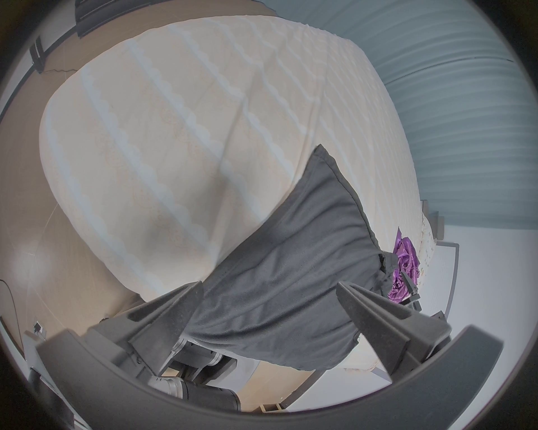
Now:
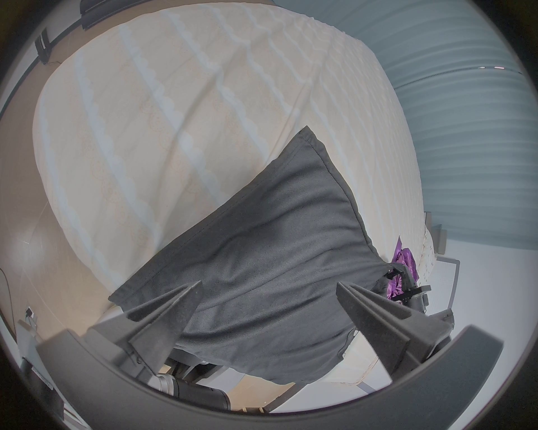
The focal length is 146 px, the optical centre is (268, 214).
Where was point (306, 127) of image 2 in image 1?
[319, 145]
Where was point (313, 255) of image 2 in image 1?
[331, 251]
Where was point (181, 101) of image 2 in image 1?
[218, 130]
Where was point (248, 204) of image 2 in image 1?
[284, 218]
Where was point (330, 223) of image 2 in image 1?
[342, 224]
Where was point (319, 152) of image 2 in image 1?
[331, 165]
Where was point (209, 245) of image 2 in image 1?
[258, 253]
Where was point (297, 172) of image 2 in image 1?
[316, 186]
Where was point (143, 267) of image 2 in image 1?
[204, 280]
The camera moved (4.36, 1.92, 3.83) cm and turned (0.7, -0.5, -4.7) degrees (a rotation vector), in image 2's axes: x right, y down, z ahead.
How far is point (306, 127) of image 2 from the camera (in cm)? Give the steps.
In image 1: (319, 145)
Lens distortion: too large to triangulate
Estimated depth ≈ 19.0 cm
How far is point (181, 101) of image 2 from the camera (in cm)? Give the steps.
In image 1: (218, 130)
Lens distortion: too large to triangulate
Estimated depth ≈ 11.8 cm
